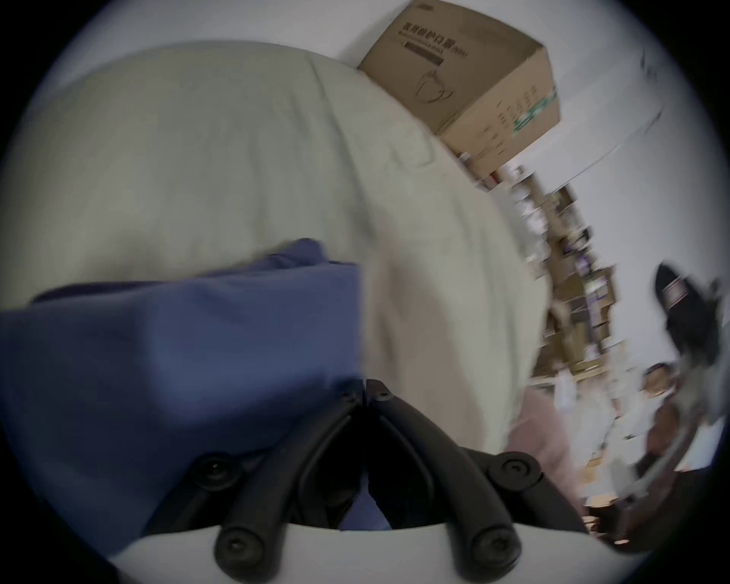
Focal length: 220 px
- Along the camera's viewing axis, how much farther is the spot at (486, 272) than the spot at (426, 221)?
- Approximately 5.8 centimetres.
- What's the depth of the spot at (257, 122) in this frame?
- Approximately 13.1 centimetres.
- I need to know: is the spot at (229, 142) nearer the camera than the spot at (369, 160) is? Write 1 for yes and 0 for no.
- 1
